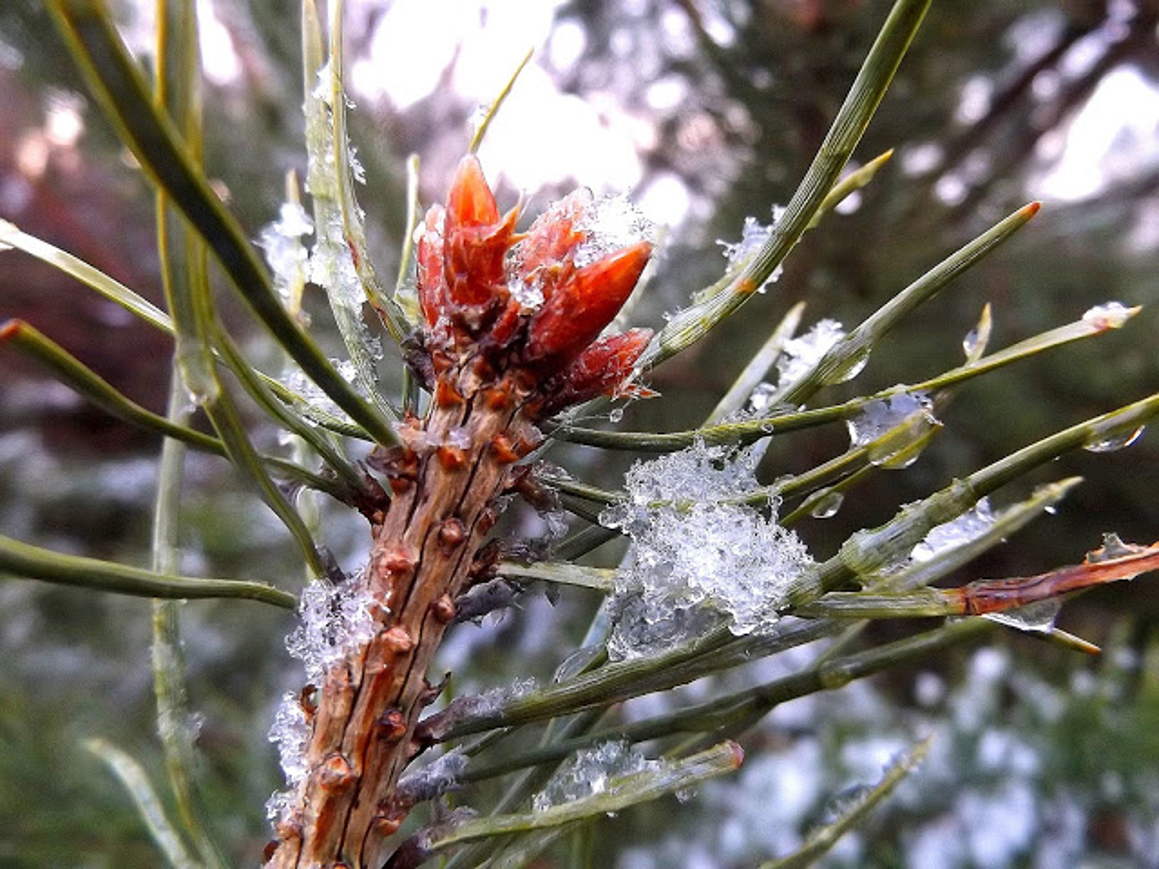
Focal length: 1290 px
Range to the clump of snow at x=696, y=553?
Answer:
about 0.068 m
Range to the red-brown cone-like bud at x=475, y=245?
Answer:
about 0.067 m
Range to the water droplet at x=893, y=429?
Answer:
about 0.063 m
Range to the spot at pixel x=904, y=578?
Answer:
about 0.065 m
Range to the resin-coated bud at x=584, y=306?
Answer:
about 0.067 m
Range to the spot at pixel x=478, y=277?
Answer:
about 0.068 m
